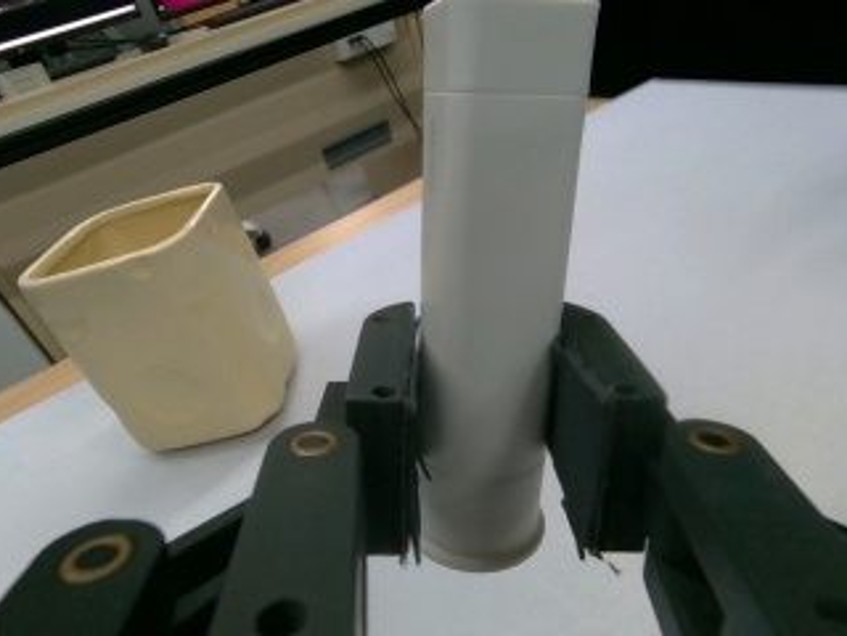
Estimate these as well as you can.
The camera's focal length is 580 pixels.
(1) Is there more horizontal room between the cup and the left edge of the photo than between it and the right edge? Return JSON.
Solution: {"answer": "no"}
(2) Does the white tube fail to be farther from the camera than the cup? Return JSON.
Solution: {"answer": "yes"}
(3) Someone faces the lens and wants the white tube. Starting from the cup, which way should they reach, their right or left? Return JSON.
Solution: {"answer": "left"}
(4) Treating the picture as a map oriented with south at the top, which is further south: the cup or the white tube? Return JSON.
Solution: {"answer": "the white tube"}
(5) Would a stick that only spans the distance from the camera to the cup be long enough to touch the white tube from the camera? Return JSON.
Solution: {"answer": "yes"}
